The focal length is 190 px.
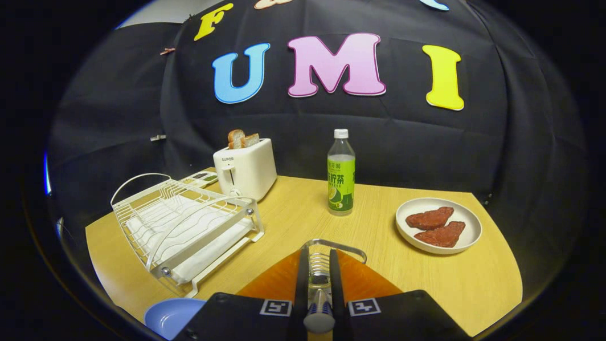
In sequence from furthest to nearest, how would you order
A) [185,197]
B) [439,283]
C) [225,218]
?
[185,197], [225,218], [439,283]

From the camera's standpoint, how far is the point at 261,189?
505 millimetres

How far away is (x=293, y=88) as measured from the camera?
612 mm

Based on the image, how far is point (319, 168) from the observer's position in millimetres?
692

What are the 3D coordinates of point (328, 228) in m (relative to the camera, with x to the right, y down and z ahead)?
(0.050, 0.136, 0.363)

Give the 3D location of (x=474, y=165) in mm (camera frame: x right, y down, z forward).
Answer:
(653, -29, 488)

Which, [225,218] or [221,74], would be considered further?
[221,74]

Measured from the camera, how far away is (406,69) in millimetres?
466

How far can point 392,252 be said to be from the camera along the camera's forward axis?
0.870 ft

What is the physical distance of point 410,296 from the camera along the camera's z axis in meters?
0.05

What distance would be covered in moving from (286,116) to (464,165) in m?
0.71

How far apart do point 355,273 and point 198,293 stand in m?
0.27

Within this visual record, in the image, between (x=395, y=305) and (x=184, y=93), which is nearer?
(x=395, y=305)

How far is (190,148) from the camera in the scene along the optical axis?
906 mm

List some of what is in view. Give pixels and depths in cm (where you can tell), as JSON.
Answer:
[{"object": "table", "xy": [464, 288]}, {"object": "spoon", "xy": [319, 312]}, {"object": "white wire dish rack", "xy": [185, 225]}, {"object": "white plate", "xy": [467, 239], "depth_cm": 22.4}, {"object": "blue plate", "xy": [168, 316]}, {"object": "white toaster", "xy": [245, 171], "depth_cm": 44.4}]

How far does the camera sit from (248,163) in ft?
1.46

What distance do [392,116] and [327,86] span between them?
0.24 metres

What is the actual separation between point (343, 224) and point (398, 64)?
0.60m
